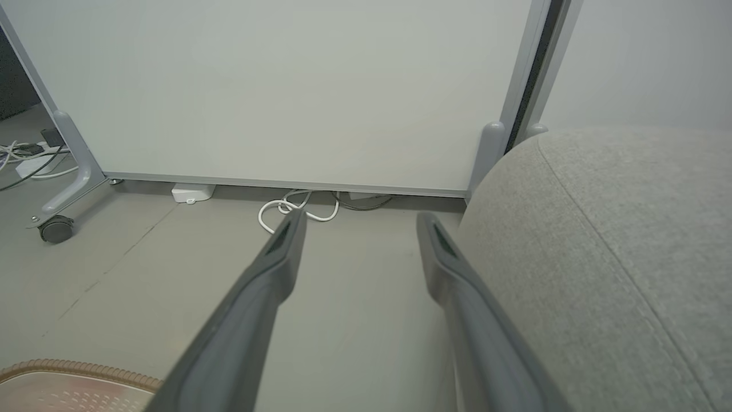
Estimate depth: the surface at (617, 376). Report lengths in mm. No need to be exact. -> 114 millimeters
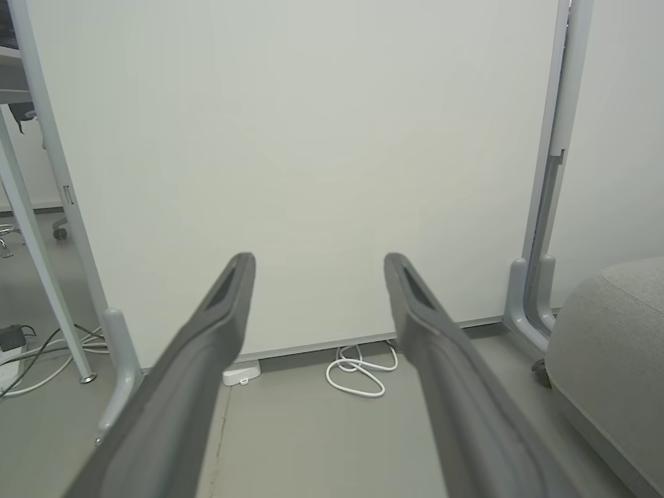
Estimate depth: the surface at (520, 124). Report lengths in mm. No need to be exact. -> 723 millimeters
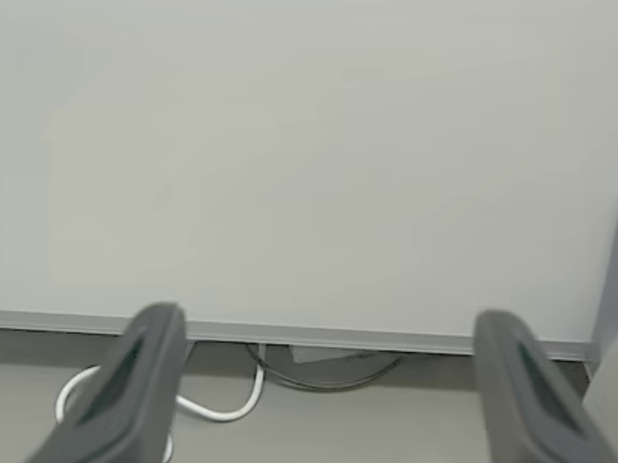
Estimate depth: the surface at (354, 323). Report lengths in mm. No need to be exact. -> 676 millimeters
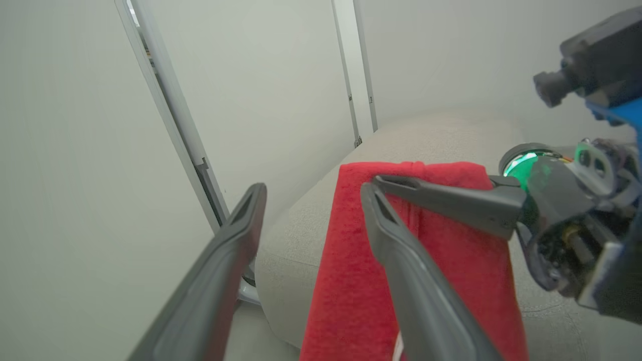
Estimate depth: the surface at (83, 335). Report lengths in mm. No need to be exact. -> 458 millimeters
